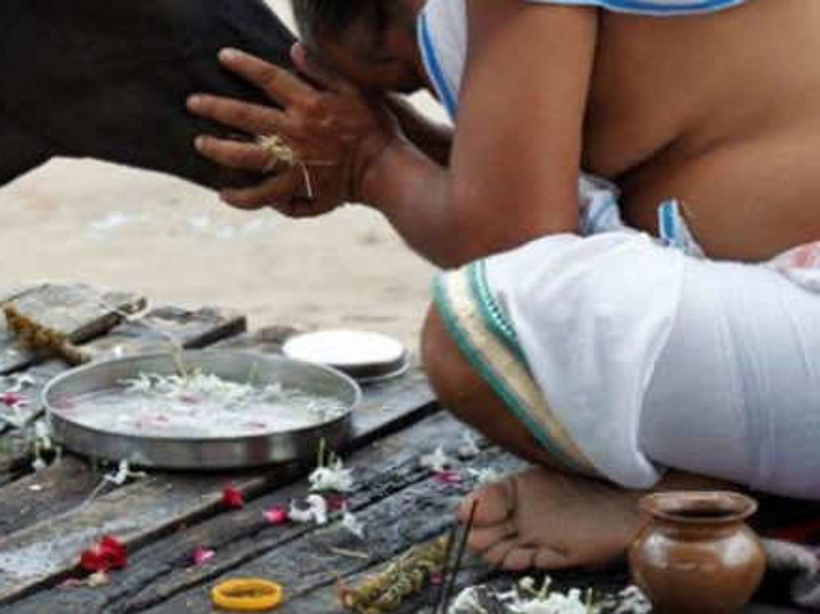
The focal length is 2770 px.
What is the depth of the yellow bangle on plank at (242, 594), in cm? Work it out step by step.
Endpoints: (210, 594), (283, 594)
Actual size ≈ 9.7 cm
Size in pixels = 283 − 210 = 73 px
Depth = focal length × actual size ÷ size in pixels = 2770 × 9.7 ÷ 73 = 368.1 cm
